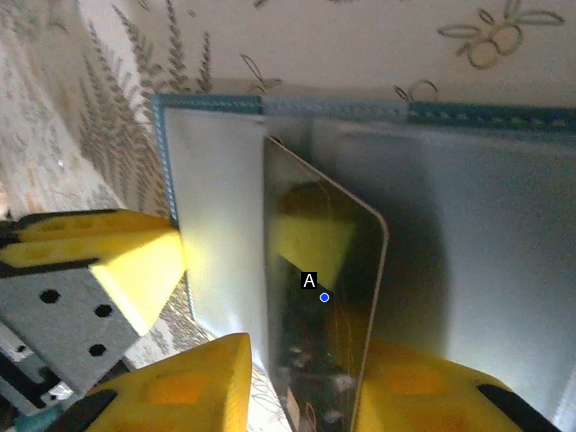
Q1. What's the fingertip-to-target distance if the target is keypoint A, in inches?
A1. Approx. 0.7 inches.

